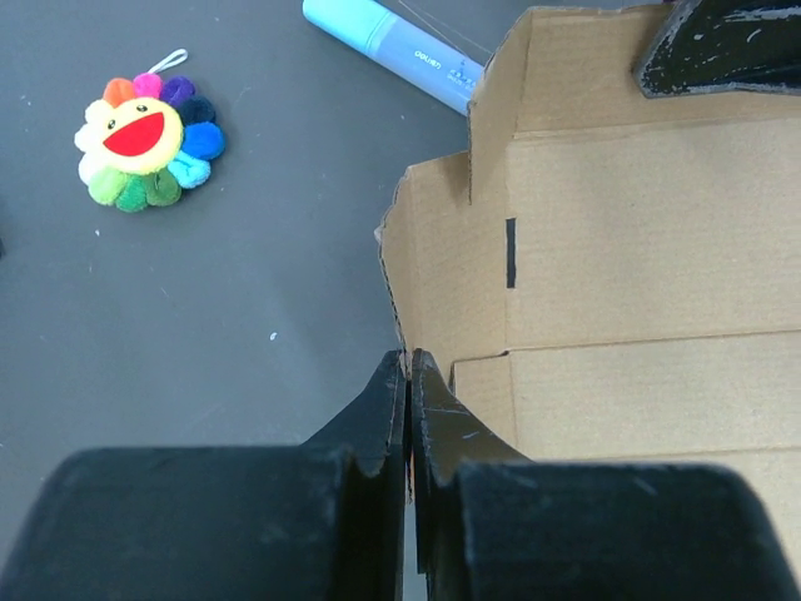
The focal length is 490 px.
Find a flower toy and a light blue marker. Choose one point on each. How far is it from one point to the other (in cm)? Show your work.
Flower toy: pixel (148, 140), depth ~ 22.7 cm
Light blue marker: pixel (363, 24), depth ~ 22.9 cm
Offset across the image ~ 11.5 cm
Depth offset = 22.9 - 22.7 = 0.2 cm
Total distance = sqrt(offset across the image**2 + depth offset**2) = sqrt(11.5**2 + 0.2**2) = 11.5 cm
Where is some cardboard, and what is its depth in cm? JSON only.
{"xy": [593, 266], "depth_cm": 20.2}
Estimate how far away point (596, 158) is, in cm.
19.4
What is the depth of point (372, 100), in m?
0.241
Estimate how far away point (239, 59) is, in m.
0.250
